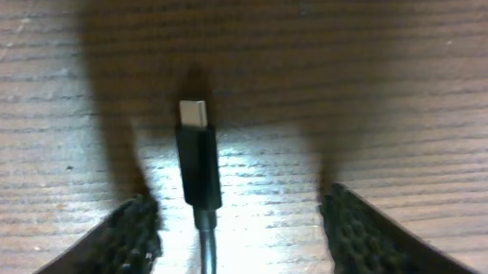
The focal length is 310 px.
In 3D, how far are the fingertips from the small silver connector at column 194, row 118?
35 millimeters
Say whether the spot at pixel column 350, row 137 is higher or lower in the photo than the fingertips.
higher
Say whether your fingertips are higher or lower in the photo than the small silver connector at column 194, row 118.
lower
